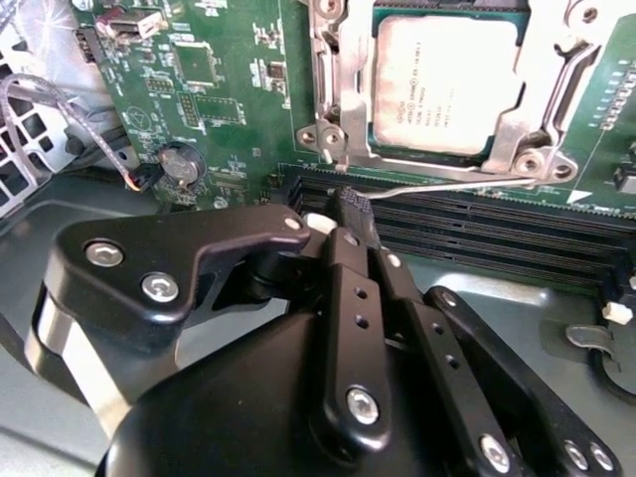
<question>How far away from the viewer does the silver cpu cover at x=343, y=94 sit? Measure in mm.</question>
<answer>134 mm</answer>
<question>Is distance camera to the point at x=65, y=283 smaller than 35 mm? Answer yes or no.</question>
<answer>No</answer>
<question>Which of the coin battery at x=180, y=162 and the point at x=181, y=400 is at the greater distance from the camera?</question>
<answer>The coin battery at x=180, y=162</answer>
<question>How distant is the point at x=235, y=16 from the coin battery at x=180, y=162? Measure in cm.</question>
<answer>7.5 cm</answer>
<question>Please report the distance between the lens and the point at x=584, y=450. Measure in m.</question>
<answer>0.078 m</answer>
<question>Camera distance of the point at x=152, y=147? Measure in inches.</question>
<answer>7.6 in</answer>
